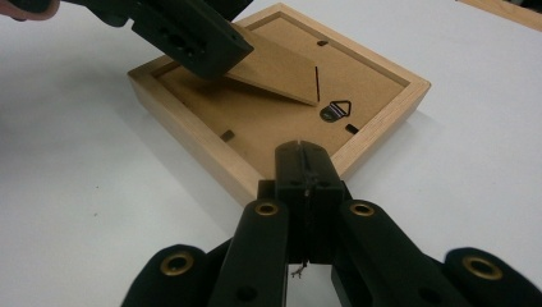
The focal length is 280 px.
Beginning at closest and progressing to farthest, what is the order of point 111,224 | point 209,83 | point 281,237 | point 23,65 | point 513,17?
point 281,237, point 111,224, point 209,83, point 23,65, point 513,17

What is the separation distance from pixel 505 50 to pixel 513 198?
0.155 m

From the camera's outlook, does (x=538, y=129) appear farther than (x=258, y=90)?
Yes

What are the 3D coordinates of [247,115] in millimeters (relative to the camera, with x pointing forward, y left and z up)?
(140, 12, 19)

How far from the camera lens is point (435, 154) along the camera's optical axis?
6.49 inches

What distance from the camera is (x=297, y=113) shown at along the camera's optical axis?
14.3cm

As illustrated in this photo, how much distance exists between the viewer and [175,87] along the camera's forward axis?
15.0 cm

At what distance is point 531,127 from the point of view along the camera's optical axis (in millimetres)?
181

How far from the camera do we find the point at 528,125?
18.2cm

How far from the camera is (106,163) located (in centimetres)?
15.1

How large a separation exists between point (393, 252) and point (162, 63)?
149 mm

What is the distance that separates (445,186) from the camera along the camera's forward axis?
152mm

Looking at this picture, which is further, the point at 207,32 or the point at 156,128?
the point at 156,128

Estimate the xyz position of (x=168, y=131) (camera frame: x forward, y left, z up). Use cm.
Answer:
(15.8, 5.8, 1.3)

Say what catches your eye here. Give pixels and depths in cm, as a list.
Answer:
- little hanging hook (335, 111): 14.3 cm

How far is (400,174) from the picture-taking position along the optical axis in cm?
15.5

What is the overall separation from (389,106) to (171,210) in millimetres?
122

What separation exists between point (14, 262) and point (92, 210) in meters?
0.034
